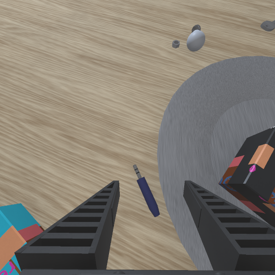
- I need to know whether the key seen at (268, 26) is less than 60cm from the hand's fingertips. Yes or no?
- yes
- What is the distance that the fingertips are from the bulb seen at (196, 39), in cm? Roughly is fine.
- approximately 19cm
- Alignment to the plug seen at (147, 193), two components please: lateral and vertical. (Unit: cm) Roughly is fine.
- 0cm to the left, 1cm down
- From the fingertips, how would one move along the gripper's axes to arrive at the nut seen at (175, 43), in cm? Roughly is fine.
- 4cm to the right, 15cm up, 13cm forward
